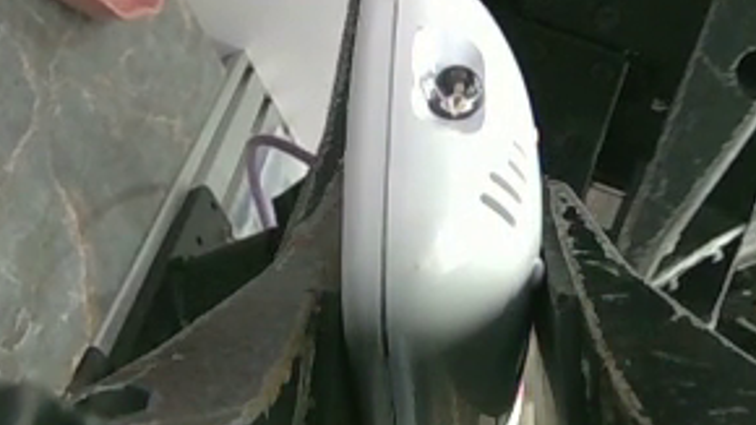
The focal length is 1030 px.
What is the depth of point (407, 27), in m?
0.10
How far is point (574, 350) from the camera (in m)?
0.09
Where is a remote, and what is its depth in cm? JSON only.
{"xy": [439, 199], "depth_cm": 9.8}
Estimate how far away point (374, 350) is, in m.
0.10
